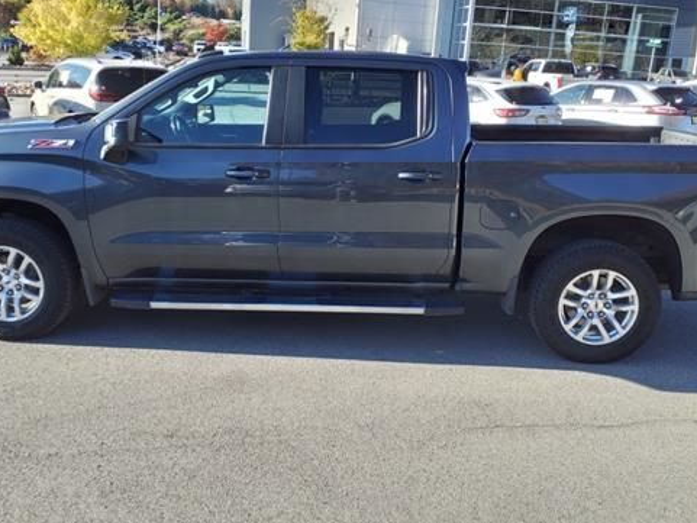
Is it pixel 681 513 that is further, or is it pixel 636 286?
pixel 636 286

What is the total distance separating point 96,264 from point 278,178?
4.23 ft

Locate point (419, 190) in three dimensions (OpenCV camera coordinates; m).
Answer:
(0.43, -0.43, 4.28)

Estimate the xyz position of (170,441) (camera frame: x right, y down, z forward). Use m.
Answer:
(-0.86, 0.87, 3.48)

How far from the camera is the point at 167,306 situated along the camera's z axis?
4392mm

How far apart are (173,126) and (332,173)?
3.44 ft

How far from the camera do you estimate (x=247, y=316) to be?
515cm

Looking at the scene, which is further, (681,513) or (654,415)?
(654,415)

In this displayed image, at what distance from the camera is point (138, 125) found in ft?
14.2

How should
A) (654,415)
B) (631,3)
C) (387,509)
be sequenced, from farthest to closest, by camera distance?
(631,3), (654,415), (387,509)

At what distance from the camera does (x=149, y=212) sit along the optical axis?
435 cm

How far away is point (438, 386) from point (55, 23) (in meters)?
25.7

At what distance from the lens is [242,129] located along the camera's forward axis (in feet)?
14.4

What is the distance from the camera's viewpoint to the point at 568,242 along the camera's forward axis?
4.57 meters

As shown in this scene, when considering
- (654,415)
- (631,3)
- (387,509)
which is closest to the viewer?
(387,509)

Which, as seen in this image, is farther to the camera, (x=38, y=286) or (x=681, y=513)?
(x=38, y=286)

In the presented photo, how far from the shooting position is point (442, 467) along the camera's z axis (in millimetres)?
3330

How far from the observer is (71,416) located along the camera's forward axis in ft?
12.1

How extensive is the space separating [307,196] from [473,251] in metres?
1.07

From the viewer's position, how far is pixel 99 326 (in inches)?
194

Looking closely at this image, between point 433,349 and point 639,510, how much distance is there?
6.05 feet

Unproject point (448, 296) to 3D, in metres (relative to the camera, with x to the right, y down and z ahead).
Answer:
(0.65, 0.23, 4.69)

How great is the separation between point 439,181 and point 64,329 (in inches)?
106
